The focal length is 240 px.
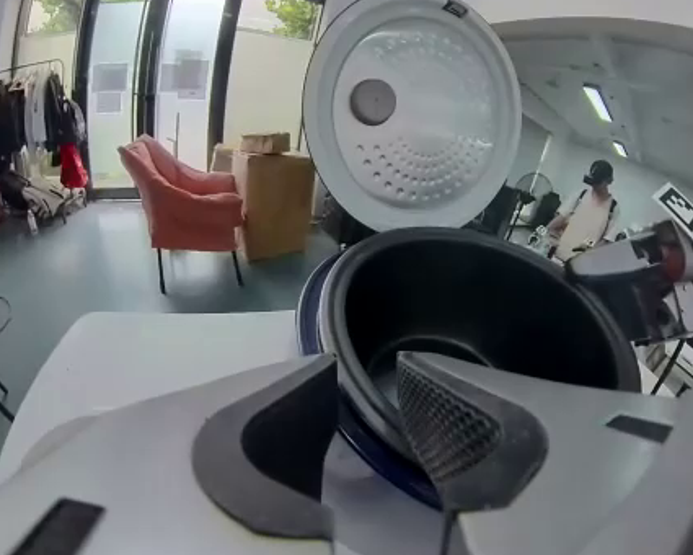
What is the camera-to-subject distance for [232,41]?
6.112 ft

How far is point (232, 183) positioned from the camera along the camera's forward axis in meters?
1.69

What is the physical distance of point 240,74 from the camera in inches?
82.97

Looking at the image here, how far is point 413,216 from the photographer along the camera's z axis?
0.27m

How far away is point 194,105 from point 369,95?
307.0 centimetres

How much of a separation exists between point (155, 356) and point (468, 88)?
1.758ft

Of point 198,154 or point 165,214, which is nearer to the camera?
point 165,214

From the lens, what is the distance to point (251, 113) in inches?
94.09

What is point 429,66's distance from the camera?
19.0 centimetres

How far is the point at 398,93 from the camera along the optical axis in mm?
202

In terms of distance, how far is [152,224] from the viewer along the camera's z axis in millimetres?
1186

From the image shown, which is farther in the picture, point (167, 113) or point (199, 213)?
point (167, 113)

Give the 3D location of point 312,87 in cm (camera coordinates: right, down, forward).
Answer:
(-3.2, -15.9, 17.2)

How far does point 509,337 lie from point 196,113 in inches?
128.09

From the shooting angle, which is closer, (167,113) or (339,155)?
(339,155)

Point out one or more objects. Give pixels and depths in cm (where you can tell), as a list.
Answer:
- pot [504,304]: 17.4 cm
- cooker [315,304]
- white bench [128,346]
- white dimpled lid [413,110]: 21.3 cm

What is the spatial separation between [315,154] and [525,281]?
0.20 meters

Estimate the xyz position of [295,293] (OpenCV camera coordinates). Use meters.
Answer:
(-0.340, 0.107, 1.672)
